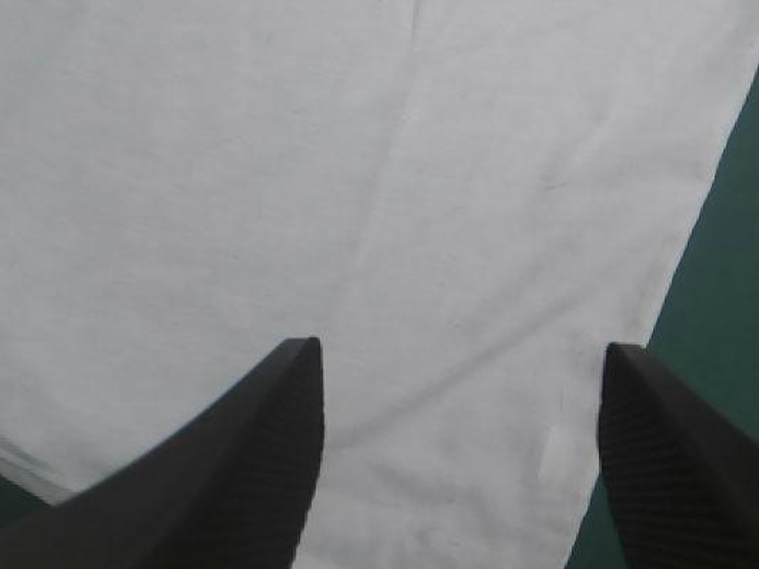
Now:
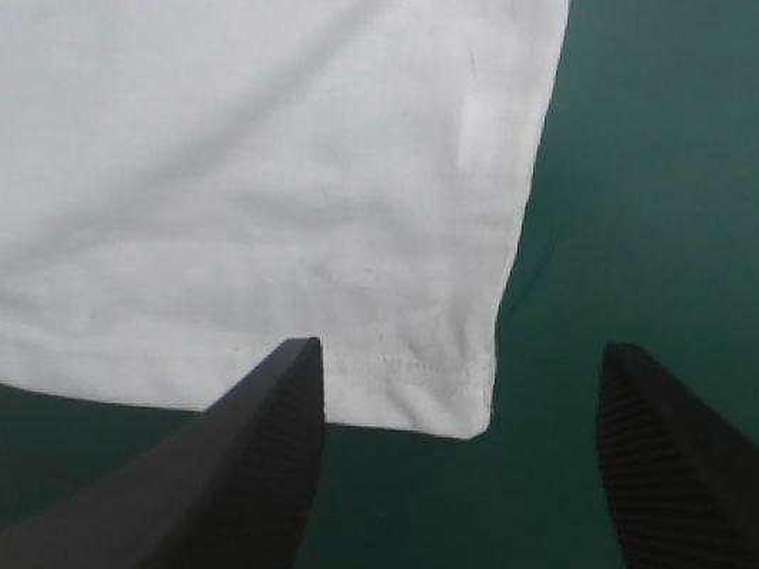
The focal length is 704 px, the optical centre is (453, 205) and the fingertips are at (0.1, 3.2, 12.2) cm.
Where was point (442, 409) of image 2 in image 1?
out of view
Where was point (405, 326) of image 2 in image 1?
out of view
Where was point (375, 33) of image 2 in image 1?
[497, 368]
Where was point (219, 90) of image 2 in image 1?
[383, 391]
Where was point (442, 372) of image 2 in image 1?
out of view
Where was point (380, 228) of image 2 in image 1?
[472, 512]
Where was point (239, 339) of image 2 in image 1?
out of view
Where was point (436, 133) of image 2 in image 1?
[526, 449]
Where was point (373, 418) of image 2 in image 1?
out of view
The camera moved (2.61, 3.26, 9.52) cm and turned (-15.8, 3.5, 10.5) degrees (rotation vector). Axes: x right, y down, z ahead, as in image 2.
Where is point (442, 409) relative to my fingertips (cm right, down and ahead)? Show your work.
Same point in image 1: out of view, so can't triangulate
Depth by eye ≈ 21.5 cm
Right of the camera = (x − centre x) × depth ÷ focal length = (442 − 453) × 21.5 ÷ 704 = -0.3 cm
Down from the camera = (y − centre y) × depth ÷ focal length = (409 − 205) × 21.5 ÷ 704 = 6.2 cm
From the fingertips = (right, down, depth) − fingertips = (-0.3, 6.2, 21.5) − (0.1, 3.2, 12.2) = (-0.4, 3.0, 9.3) cm
Would the fingertips close on that exact spot? no
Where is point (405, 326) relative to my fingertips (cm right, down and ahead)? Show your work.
Same point in image 1: out of view, so can't triangulate
Depth by eye ≈ 21.4 cm
Right of the camera = (x − centre x) × depth ÷ focal length = (405 − 453) × 21.4 ÷ 704 = -1.5 cm
Down from the camera = (y − centre y) × depth ÷ focal length = (326 − 205) × 21.4 ÷ 704 = 3.7 cm
From the fingertips = (right, down, depth) − fingertips = (-1.5, 3.7, 21.4) − (0.1, 3.2, 12.2) = (-1.6, 0.5, 9.2) cm
Would the fingertips close on that exact spot? no
